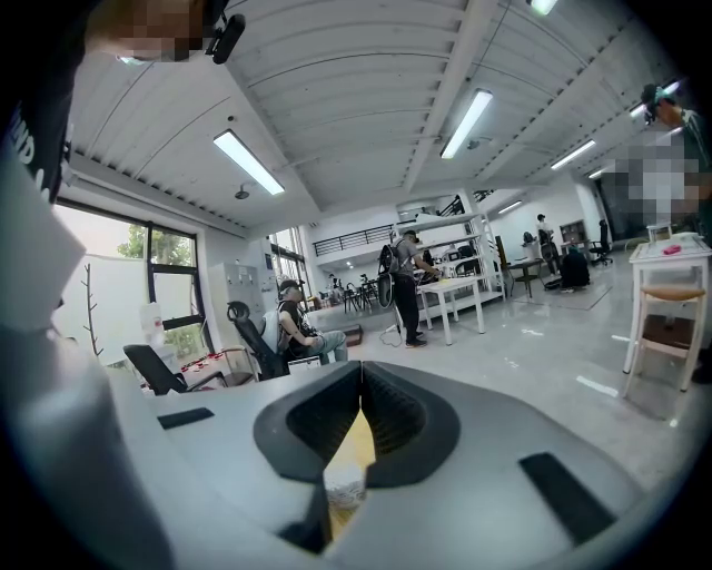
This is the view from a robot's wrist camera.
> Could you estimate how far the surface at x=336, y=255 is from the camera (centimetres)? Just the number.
443.9
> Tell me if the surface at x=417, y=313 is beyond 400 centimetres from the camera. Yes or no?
No.
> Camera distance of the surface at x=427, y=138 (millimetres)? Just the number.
1812
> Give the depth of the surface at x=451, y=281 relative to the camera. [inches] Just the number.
90.9
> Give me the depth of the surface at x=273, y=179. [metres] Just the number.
1.746
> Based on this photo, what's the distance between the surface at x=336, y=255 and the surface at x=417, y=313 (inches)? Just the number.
115.5
